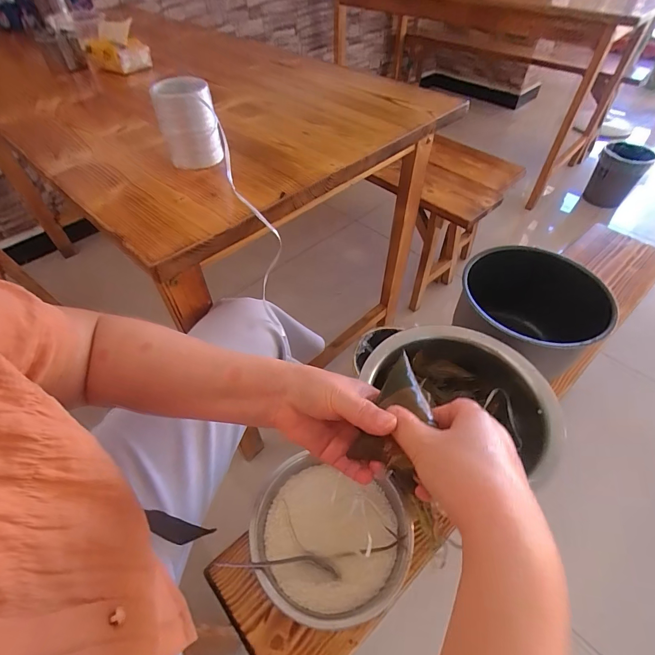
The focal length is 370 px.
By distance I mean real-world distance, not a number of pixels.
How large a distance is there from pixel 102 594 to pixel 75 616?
0.02 meters

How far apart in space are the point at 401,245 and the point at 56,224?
5.147ft

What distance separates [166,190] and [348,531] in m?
0.52

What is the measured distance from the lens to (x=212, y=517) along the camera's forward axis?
0.96 metres

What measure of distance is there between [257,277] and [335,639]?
1022 millimetres

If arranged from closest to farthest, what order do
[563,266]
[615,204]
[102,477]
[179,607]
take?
[102,477] → [179,607] → [563,266] → [615,204]

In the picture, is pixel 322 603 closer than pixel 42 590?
No

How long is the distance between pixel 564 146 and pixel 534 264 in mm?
1349

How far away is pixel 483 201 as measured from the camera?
1.00 meters

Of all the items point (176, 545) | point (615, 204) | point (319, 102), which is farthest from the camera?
point (615, 204)

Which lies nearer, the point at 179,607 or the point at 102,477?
the point at 102,477

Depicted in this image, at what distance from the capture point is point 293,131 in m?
0.61

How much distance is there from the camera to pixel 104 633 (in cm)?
23.3

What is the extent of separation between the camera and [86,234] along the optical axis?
169.0 cm

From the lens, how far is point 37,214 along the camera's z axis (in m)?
1.60

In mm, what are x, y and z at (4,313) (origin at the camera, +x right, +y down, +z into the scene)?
(-229, -10, 262)

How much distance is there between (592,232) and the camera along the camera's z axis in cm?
89.2

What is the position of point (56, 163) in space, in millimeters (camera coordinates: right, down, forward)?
(-423, -256, 574)

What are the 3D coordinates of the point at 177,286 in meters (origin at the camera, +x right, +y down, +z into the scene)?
(-0.210, -0.058, 0.513)

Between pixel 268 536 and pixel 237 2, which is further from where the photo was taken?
pixel 237 2

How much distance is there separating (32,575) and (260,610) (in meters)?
0.34

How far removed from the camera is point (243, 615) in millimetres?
465

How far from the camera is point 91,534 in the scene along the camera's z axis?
258 mm
